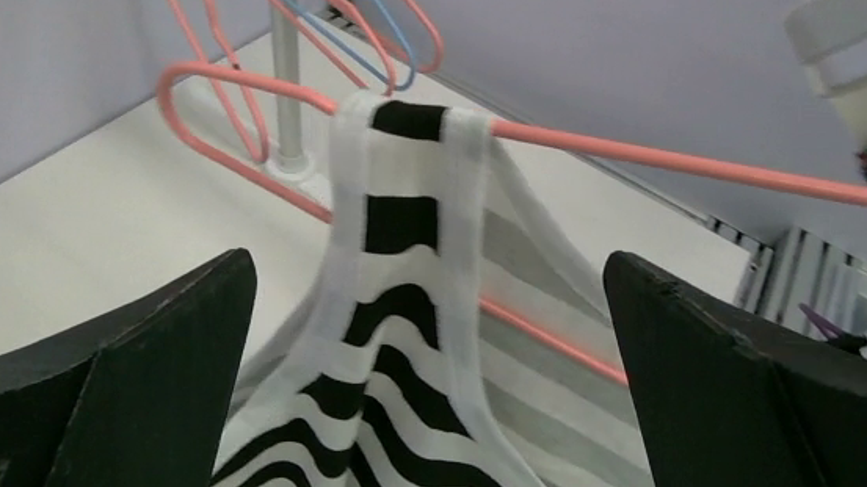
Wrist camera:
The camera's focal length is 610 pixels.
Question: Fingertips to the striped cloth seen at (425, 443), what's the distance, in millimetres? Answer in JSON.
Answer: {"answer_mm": 135}

